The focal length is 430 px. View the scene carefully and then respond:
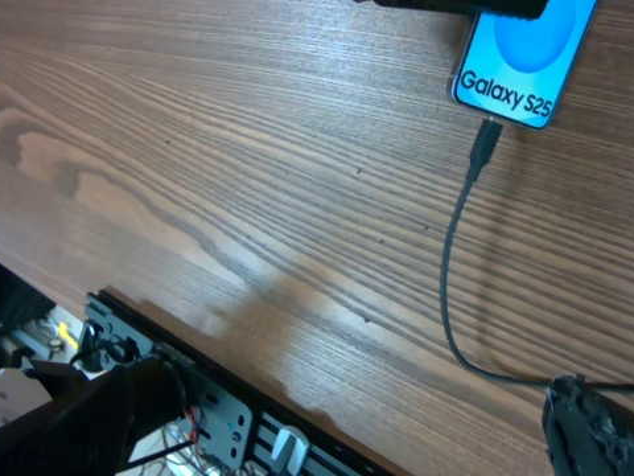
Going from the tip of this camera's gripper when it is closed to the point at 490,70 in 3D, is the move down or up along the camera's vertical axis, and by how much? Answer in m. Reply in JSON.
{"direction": "up", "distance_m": 0.124}

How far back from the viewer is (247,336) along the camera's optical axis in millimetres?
384

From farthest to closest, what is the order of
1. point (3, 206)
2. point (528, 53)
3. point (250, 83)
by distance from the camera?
1. point (3, 206)
2. point (250, 83)
3. point (528, 53)

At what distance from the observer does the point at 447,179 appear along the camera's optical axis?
0.28 meters

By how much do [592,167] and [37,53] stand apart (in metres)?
0.56

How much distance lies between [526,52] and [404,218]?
4.88 inches

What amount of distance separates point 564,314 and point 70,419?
0.26 meters

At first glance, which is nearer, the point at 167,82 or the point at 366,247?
the point at 366,247

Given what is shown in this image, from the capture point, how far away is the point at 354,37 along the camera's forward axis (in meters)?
0.30

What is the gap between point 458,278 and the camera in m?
0.28

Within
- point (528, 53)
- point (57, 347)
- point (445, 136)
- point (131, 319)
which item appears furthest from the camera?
point (57, 347)

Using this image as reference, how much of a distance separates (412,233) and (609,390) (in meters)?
0.15

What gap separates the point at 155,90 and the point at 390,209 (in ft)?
0.84

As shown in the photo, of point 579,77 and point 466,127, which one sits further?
point 466,127

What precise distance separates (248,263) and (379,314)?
0.12 metres

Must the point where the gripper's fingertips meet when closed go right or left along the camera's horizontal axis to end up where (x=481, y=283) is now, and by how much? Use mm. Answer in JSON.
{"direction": "right", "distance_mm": 102}

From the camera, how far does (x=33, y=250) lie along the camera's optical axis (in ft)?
1.81

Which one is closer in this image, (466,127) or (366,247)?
(466,127)

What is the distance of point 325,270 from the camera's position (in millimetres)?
332

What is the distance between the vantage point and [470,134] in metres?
0.26

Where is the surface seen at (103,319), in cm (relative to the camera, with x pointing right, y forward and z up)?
(-22.2, 45.8, -8.5)

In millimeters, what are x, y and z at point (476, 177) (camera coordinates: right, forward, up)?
(101, 265, 38)

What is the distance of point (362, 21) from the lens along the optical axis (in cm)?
29.2

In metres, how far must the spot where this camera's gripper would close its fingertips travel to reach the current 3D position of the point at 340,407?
0.27

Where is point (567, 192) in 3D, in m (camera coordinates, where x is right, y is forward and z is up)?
(0.146, 0.240, 0.026)

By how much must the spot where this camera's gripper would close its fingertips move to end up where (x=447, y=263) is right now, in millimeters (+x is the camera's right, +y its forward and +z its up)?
(82, 187, 17)

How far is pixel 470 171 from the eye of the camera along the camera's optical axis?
26.6 centimetres
